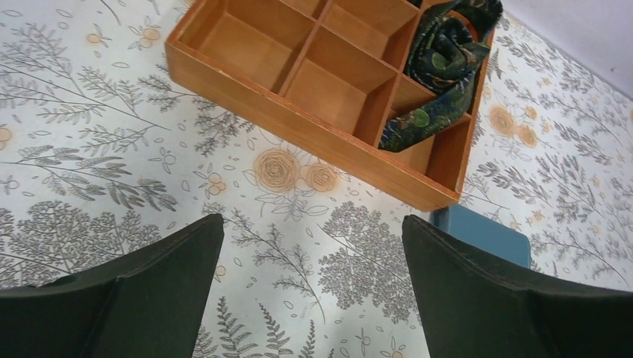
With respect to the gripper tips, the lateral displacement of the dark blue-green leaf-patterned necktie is 4 inches right.
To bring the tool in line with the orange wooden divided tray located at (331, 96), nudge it right.
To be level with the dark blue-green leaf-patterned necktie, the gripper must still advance 7 inches.
